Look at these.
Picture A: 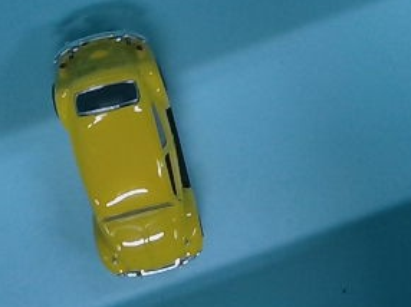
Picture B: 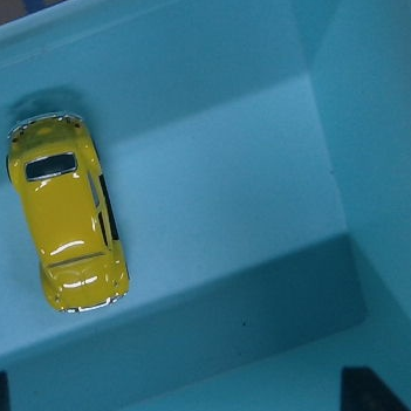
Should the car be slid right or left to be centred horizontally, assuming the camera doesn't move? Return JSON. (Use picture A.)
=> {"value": "right"}
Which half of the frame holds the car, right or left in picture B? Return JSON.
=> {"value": "left"}
